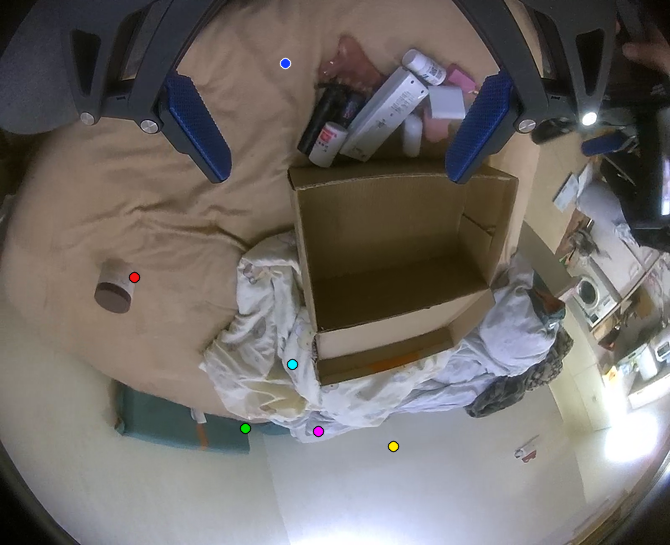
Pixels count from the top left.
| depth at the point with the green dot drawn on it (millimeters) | 1266 |
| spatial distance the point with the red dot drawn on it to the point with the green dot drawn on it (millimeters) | 1427 |
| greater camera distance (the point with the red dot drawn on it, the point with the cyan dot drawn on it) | point with the cyan dot drawn on it |
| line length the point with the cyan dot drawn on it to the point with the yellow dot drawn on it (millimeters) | 1457 |
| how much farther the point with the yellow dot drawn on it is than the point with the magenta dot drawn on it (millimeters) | 483 |
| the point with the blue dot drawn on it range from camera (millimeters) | 199 |
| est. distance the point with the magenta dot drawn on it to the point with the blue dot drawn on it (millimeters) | 1109 |
